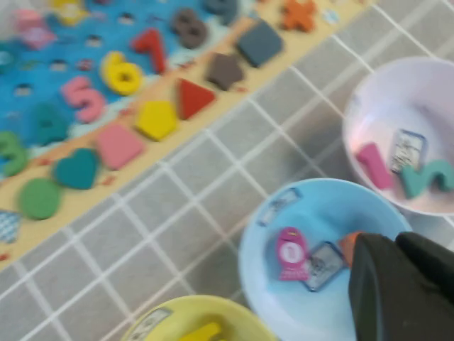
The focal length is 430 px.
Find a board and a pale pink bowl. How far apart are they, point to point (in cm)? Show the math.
Board: pixel (153, 89), depth ≈ 39.6 cm
Pale pink bowl: pixel (397, 92), depth ≈ 36.0 cm
Gap in the image plane ≈ 20.9 cm
Depth gap = 39.6 − 36.0 = 3.6 cm
Straight-line distance = √(gap in the image plane² + depth gap²) = √(20.9² + 3.6²) = 21.2 cm
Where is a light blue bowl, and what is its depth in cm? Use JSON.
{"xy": [312, 212], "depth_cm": 33.7}
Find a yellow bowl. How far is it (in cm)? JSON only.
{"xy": [198, 320], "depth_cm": 31.9}
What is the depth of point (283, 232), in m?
0.33
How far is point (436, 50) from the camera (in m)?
0.38
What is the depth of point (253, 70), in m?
0.39
